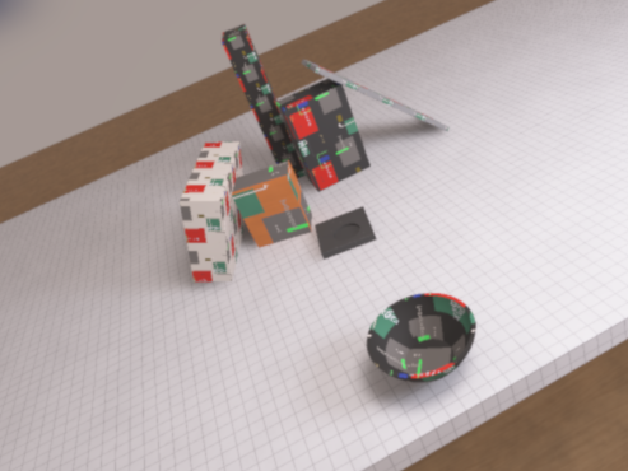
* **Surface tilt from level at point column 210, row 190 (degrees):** 19
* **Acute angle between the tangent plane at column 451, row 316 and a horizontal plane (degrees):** 57
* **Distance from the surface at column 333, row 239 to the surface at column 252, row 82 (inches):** 11.0
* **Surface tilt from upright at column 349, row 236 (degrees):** 85
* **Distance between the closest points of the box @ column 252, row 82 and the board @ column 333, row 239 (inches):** 6.8
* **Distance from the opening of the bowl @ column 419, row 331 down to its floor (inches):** 1.4
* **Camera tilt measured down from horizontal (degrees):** 32
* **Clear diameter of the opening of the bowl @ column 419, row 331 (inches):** 3.5
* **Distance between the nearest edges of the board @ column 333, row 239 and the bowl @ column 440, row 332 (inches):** 6.6
